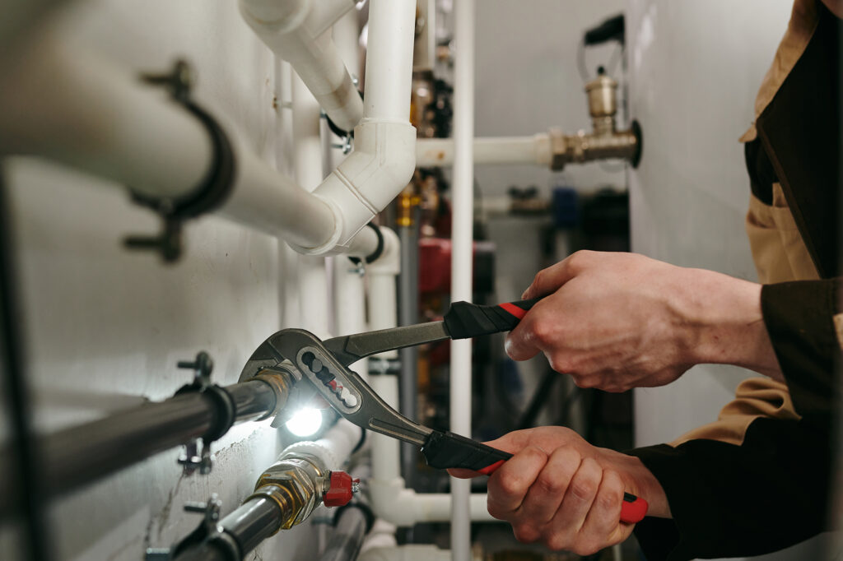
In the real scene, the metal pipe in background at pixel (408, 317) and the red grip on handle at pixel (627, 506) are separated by 42 cm, point to point.
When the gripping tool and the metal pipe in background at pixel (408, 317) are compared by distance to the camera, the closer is the gripping tool.
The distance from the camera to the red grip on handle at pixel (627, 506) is 46 cm.
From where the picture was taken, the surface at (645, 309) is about 40 cm away.
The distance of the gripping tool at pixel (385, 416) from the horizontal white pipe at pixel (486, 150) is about 53 cm.
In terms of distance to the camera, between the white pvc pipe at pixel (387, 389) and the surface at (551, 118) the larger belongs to the surface at (551, 118).
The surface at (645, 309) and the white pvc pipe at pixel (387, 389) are 41 cm apart.
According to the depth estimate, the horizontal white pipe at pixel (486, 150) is 87 cm from the camera.
